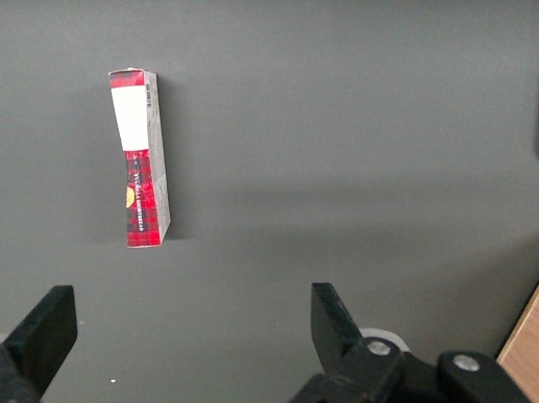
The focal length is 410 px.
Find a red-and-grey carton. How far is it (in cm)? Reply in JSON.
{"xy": [140, 164], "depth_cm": 48.2}
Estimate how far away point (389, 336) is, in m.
0.605
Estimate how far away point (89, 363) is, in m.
0.594
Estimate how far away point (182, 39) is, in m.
0.505
